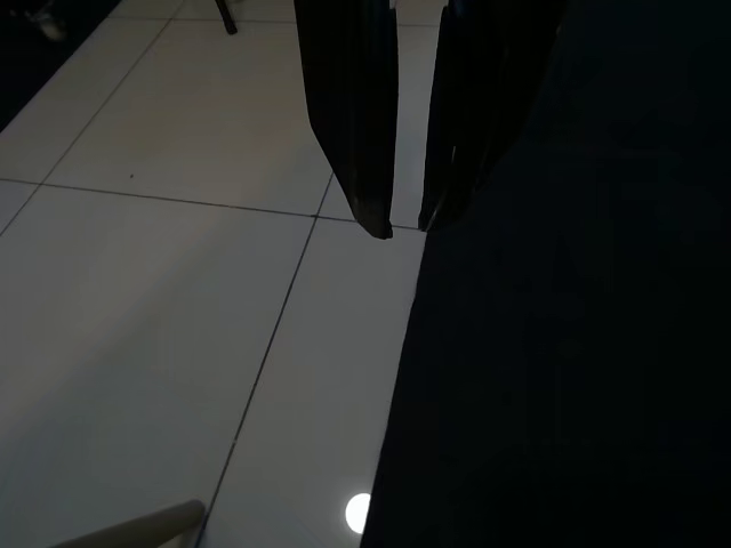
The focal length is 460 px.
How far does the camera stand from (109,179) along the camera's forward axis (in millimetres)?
816

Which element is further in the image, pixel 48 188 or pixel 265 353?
pixel 48 188

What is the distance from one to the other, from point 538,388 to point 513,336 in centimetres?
5.9

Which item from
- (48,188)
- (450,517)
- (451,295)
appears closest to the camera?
(450,517)

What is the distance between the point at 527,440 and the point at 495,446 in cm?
3.0

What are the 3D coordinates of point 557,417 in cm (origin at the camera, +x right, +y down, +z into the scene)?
(18.0, 13.9, 43.5)

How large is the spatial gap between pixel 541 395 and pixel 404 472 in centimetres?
15.0

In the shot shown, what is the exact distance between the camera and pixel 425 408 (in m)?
0.461

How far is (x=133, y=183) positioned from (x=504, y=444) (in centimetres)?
72.8

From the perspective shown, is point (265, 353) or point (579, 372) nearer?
point (579, 372)

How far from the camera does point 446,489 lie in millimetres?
415

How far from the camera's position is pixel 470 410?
450mm

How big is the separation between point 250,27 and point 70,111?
377 millimetres

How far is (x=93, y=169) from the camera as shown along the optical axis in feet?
2.707

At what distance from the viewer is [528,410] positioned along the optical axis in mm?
441

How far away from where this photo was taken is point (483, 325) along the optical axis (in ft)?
1.631

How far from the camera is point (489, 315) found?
0.503 m

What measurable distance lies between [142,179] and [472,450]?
0.700 m

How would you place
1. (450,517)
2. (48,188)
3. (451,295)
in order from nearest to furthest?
(450,517) < (451,295) < (48,188)

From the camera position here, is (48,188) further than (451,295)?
Yes

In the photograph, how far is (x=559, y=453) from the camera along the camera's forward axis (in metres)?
0.417

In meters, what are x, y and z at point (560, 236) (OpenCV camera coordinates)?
(0.229, -0.038, 0.546)

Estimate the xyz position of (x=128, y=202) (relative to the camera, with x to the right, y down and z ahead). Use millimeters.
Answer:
(-410, -114, 800)
